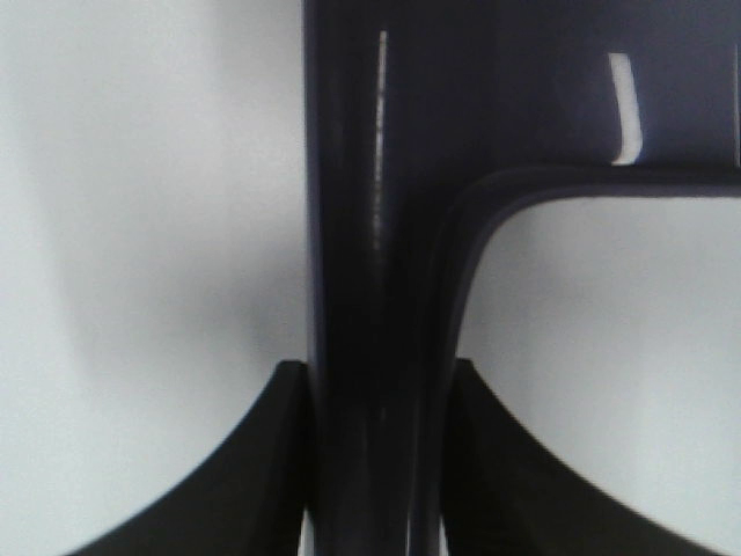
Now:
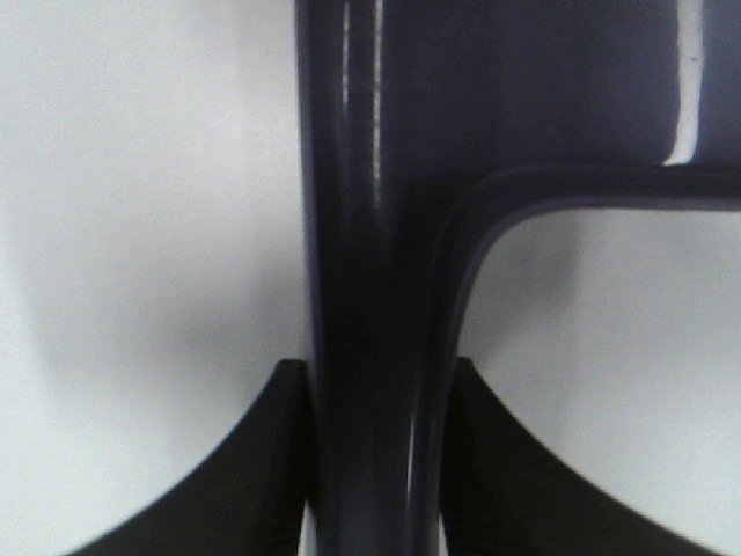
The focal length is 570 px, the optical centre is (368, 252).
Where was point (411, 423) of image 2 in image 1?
moved
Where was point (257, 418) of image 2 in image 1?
on the gripper
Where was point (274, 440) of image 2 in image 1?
on the gripper
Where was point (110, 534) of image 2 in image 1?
on the gripper
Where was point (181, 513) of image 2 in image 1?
on the gripper
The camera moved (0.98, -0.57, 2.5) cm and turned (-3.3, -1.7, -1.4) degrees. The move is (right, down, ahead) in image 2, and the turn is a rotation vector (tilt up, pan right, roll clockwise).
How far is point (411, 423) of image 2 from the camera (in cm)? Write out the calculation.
Same point in image 1: it moved, so can't triangulate
Depth by eye ≈ 11.7 cm
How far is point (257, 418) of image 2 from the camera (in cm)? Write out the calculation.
Same point in image 1: it moves with the camera, so can't triangulate
Depth by eye ≈ 9.2 cm
